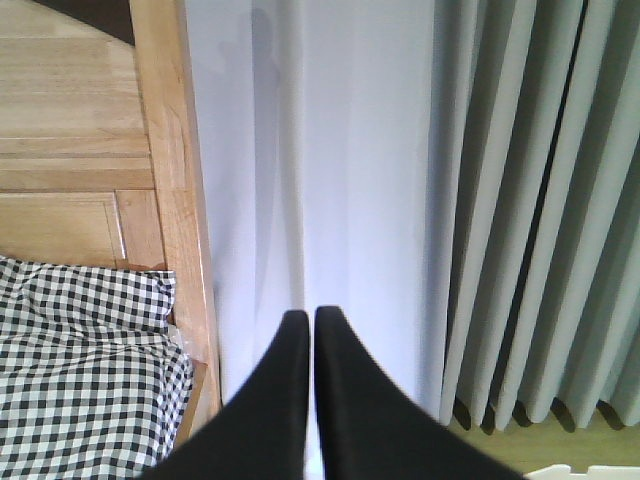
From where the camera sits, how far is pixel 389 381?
0.276 feet

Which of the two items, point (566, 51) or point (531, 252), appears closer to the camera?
point (566, 51)

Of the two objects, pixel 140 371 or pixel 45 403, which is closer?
pixel 45 403

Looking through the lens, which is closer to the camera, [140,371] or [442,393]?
[140,371]

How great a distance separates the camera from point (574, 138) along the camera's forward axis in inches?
37.22

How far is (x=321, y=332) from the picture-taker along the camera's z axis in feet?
0.34

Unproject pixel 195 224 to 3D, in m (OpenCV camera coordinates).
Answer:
(-0.183, 0.009, 0.803)

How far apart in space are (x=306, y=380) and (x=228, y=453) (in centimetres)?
2.7

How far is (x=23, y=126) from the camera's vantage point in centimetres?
75.1

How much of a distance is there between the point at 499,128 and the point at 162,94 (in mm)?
614

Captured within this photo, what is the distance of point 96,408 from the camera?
0.65 metres

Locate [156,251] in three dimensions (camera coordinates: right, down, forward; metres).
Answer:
(-0.256, 0.055, 0.836)

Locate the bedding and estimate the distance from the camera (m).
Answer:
[85,380], 0.672 m

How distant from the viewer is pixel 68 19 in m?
0.69

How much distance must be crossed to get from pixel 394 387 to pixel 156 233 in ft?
2.58

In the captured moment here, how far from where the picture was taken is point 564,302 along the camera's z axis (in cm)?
112.3

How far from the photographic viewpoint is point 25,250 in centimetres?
83.5

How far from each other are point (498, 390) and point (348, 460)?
4.429 ft
